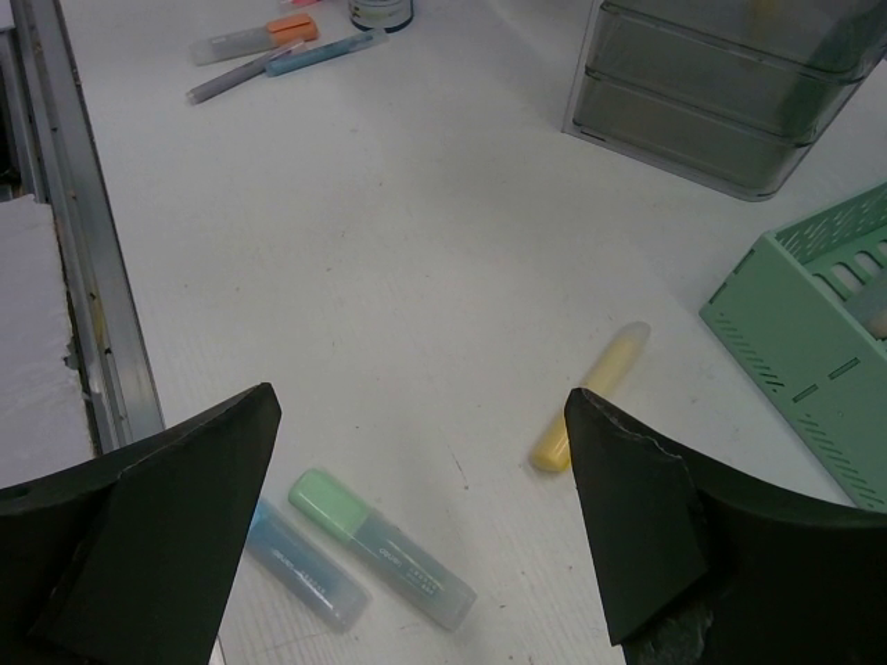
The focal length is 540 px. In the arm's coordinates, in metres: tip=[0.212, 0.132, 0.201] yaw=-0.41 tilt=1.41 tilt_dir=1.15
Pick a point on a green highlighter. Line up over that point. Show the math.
Green highlighter: at (381, 547)
Where the gripper would land: (422, 531)
Gap right in the image ≈ -0.022 m
Gap up in the image ≈ -0.010 m
Image right, in the arm's axes = (cos(yaw), sin(yaw)) = (cos(-0.41), sin(-0.41)) = (0.917, -0.399)
Image up, in the arm's axes = (-sin(yaw), cos(yaw)) = (0.399, 0.917)
Move = gap right * image right + gap up * image up = -0.022 * (0.917, -0.399) + (-0.010) * (0.399, 0.917) = (-0.024, 0.000) m
New position = tip + move = (0.212, 0.132) + (-0.024, 0.000) = (0.188, 0.132) m
Distance to move = sqrt((-0.024)^2 + 0.000^2) = 0.024 m
Lined up already (within 0.02 m)? 0.024 >= 0.02, so no
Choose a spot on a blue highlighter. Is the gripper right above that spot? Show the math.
Blue highlighter: at (308, 565)
Where the gripper would land: (422, 531)
Gap right in the image ≈ -0.062 m
Gap up in the image ≈ -0.020 m
Image right, in the arm's axes = (cos(yaw), sin(yaw)) = (cos(-0.41), sin(-0.41)) = (0.917, -0.399)
Image up, in the arm's axes = (-sin(yaw), cos(yaw)) = (0.399, 0.917)
Move = gap right * image right + gap up * image up = -0.062 * (0.917, -0.399) + (-0.020) * (0.399, 0.917) = (-0.065, 0.006) m
New position = tip + move = (0.212, 0.132) + (-0.065, 0.006) = (0.147, 0.138) m
Distance to move = sqrt((-0.065)^2 + 0.006^2) = 0.065 m
Lined up (within 0.02 m)? 0.065 >= 0.02, so no
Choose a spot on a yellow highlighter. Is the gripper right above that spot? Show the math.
Yellow highlighter: at (613, 366)
Where the gripper would land: (422, 531)
Gap right in the image ≈ 0.122 m
Gap up in the image ≈ 0.102 m
Image right, in the arm's axes = (cos(yaw), sin(yaw)) = (cos(-0.41), sin(-0.41)) = (0.917, -0.399)
Image up, in the arm's axes = (-sin(yaw), cos(yaw)) = (0.399, 0.917)
Move = gap right * image right + gap up * image up = 0.122 * (0.917, -0.399) + 0.102 * (0.399, 0.917) = (0.153, 0.045) m
New position = tip + move = (0.212, 0.132) + (0.153, 0.045) = (0.365, 0.177) m
Distance to move = sqrt(0.153^2 + 0.045^2) = 0.159 m
Lined up (within 0.02 m)? 0.159 >= 0.02, so no
